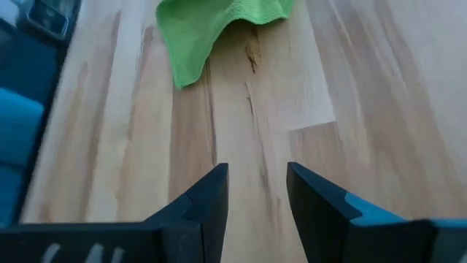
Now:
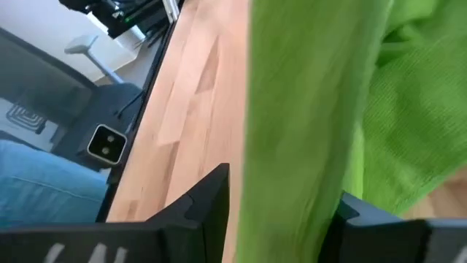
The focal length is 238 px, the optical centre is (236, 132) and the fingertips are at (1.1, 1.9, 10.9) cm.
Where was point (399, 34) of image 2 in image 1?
out of view
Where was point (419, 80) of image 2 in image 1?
out of view
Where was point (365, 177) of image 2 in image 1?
out of view
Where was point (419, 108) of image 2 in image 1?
out of view
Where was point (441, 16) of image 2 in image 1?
out of view
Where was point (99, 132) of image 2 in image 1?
[36, 4]
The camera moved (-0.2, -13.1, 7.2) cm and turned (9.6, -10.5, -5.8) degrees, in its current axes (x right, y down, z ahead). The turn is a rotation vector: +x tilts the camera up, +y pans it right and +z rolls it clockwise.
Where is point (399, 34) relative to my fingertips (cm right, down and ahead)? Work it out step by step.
Match in image 1: out of view, so can't triangulate
Depth by eye ≈ 16.5 cm
Right of the camera = (x − centre x) × depth ÷ focal length = (399 − 236) × 16.5 ÷ 238 = 11.3 cm
Down from the camera = (y − centre y) × depth ÷ focal length = (34 − 132) × 16.5 ÷ 238 = -6.8 cm
From the fingertips = (right, down, depth) − fingertips = (11.3, -6.8, 16.5) − (1.1, 1.9, 10.9) = (10.2, -8.7, 5.6) cm
Is that point where the fingertips would close? no
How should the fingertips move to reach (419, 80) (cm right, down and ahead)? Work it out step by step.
Match in image 1: out of view, so can't triangulate
Depth by eye ≈ 15.6 cm
Right of the camera ≈ 12.2 cm
Down from the camera ≈ -3.5 cm
From the fingertips = (right, down, depth) − fingertips = (12.2, -3.5, 15.6) − (1.1, 1.9, 10.9) = (11.1, -5.4, 4.7) cm
Is that point where the fingertips would close? no
